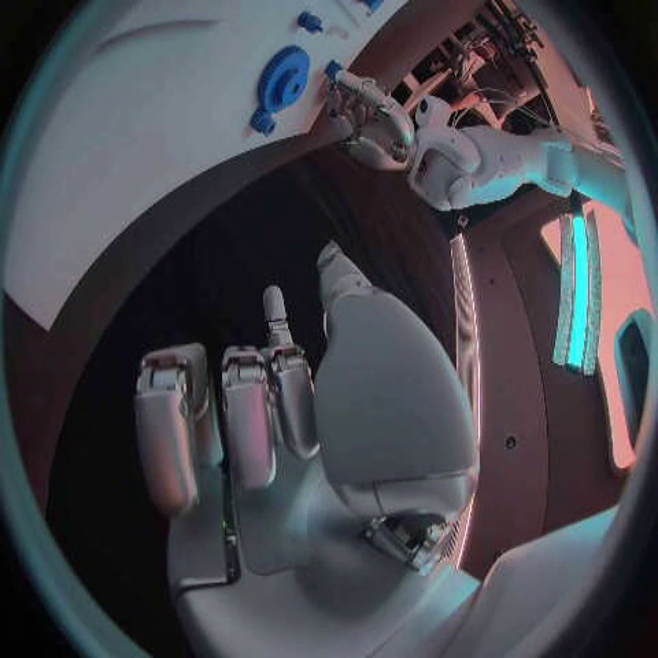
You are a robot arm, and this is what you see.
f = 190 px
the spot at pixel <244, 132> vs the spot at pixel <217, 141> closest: spot at pixel <217, 141>
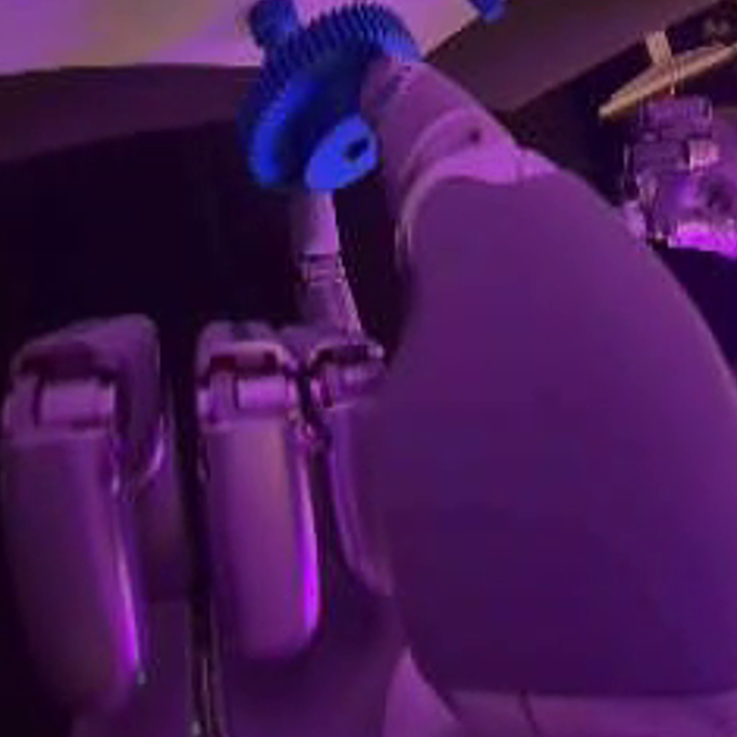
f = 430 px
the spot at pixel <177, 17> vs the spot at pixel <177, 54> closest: spot at pixel <177, 17>
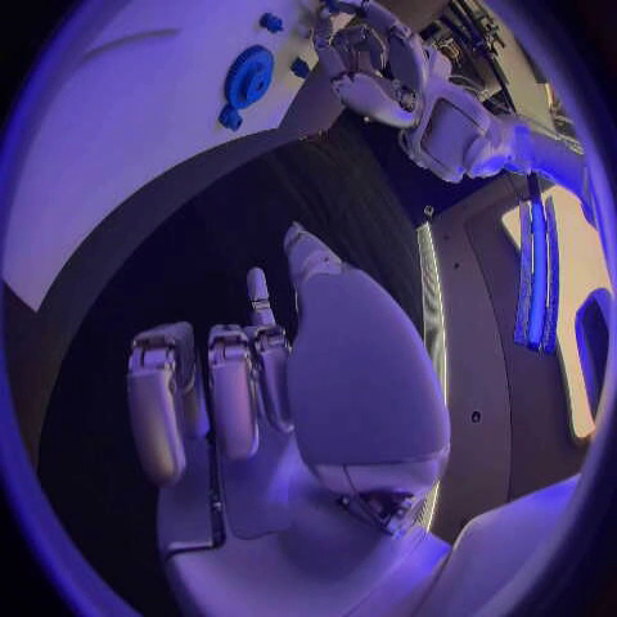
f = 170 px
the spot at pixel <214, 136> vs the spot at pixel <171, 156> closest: spot at pixel <171, 156>
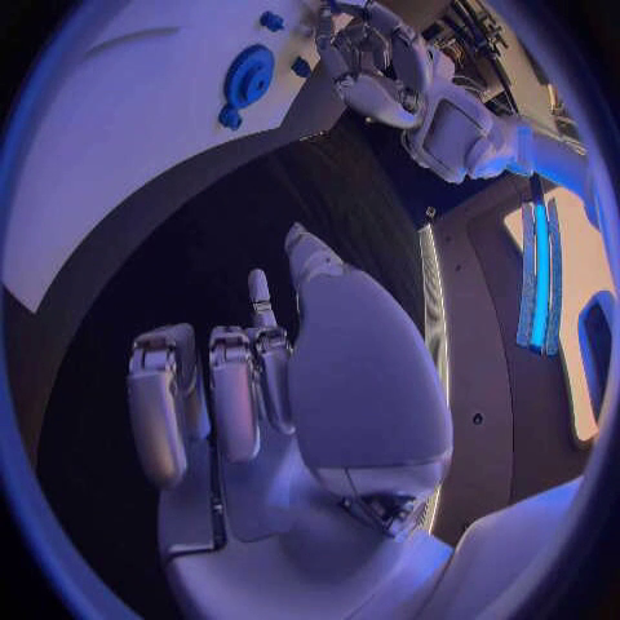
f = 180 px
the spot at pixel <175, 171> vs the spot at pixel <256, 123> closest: spot at pixel <175, 171>
